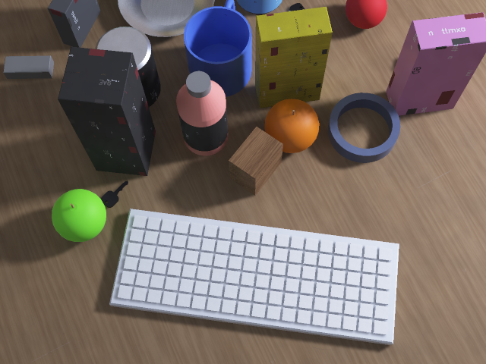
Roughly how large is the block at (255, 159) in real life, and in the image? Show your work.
Real span ≈ 8.1 cm
Edge pixels: (237, 183), (273, 138)
Span in the image = √((273 - 237)² + (183 - 138)²) = 58 px
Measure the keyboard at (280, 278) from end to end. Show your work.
Real span ≈ 35.6 cm
Edge pixels: (119, 257), (395, 294)
Span in the image = √((395 - 119)² + (294 - 257)²) = 278 px
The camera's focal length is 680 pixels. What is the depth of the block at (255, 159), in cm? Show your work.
Distance from the camera = focal length · real span / span in the image = 680 · 8.1 / 58 = 95.0 cm
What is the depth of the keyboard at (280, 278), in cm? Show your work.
Distance from the camera = focal length · real span / span in the image = 680 · 35.6 / 278 = 87.1 cm
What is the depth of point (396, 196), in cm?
92.7
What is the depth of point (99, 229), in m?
0.88
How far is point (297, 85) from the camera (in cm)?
93.3
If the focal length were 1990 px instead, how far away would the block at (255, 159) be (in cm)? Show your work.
Distance from the camera = focal length · real span / span in the image = 1990 · 8.1 / 58 = 277.9 cm
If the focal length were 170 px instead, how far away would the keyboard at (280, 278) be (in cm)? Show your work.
Distance from the camera = focal length · real span / span in the image = 170 · 35.6 / 278 = 21.8 cm
